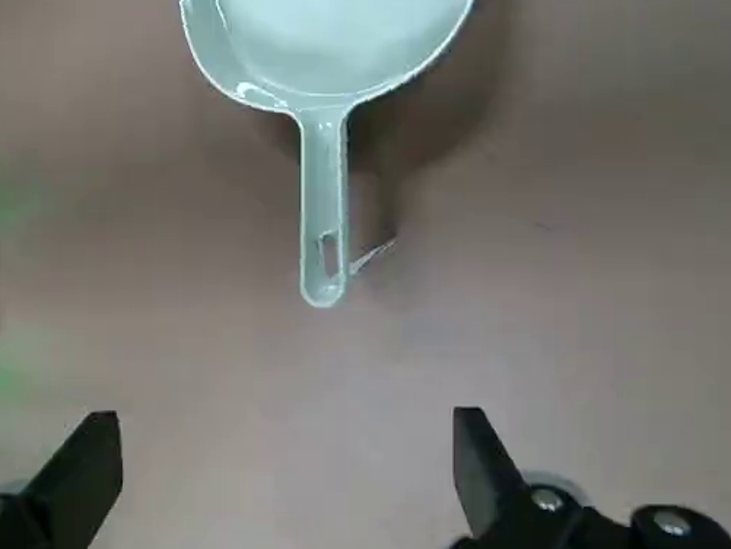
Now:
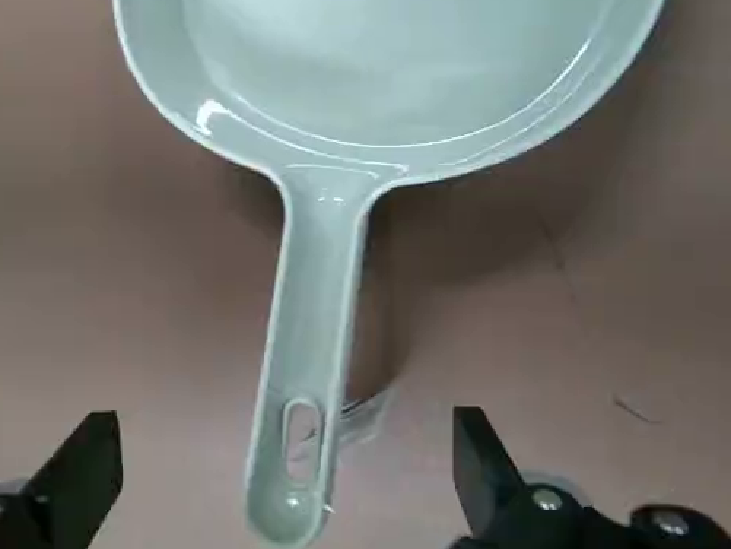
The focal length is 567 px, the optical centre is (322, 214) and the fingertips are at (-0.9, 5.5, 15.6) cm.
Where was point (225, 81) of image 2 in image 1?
[257, 72]
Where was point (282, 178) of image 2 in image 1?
[296, 115]
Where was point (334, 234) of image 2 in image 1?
[330, 142]
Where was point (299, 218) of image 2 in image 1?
[309, 136]
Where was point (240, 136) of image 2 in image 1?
[266, 100]
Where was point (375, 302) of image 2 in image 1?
[375, 191]
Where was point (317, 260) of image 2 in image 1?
[323, 159]
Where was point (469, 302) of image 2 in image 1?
[430, 179]
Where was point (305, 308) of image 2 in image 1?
[320, 187]
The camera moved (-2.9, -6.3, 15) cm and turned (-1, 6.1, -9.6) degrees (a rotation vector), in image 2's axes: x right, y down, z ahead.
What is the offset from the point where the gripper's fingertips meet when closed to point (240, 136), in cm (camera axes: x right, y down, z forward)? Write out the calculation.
Match in image 1: (266, 100)
Lens distortion: small
Corrected for the turn = (266, 100) rotated by (1, -6.1, 9.6) degrees = (225, 75)
Disparity in y = 75 - 136 = -61 px
Pixels from centre = 75 - 214 = -139 px
Depth = (focal length * move down - pixels from centre * move ahead) / disparity = (567 * (-6.3) - (-139) * 15) / (-61) = (-3572.1 - (-2085)) / (-61) = -1487.1 / (-61) = 24.4 cm
Right of the camera = (x - centre x) * depth / focal length = (240 - 322) * 24.4 / 567 = -3.5 cm
Down from the camera = (y - centre y) * depth / focal length = (136 - 214) * 24.4 / 567 = -3.4 cm
From the fingertips = (right, down, depth) - fingertips = (-3.5, -3.4, 24.4) - (-0.9, 5.5, 15.6) = (-2.6, -8.9, 8.8) cm
Between the fingers? no
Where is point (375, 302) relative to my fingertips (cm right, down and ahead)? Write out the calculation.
Match in image 1: (375, 191)
Lens distortion: small
Corrected for the turn = (375, 191) rotated by (1, -6.1, 9.6) degrees = (319, 185)
Disparity in y = 185 - 302 = -117 px
Pixels from centre = 185 - 214 = -29 px
Depth = (focal length * move down - pixels from centre * move ahead) / disparity = (567 * (-6.3) - (-29) * 15) / (-117) = (-3572.1 - (-435)) / (-117) = -3137.1 / (-117) = 26.8 cm
Right of the camera = (x - centre x) * depth / focal length = (375 - 322) * 26.8 / 567 = 2.5 cm
Down from the camera = (y - centre y) * depth / focal length = (302 - 214) * 26.8 / 567 = 4.2 cm
From the fingertips = (right, down, depth) - fingertips = (2.5, 4.2, 26.8) - (-0.9, 5.5, 15.6) = (3.4, -1.3, 11.2) cm
Between the fingers? no
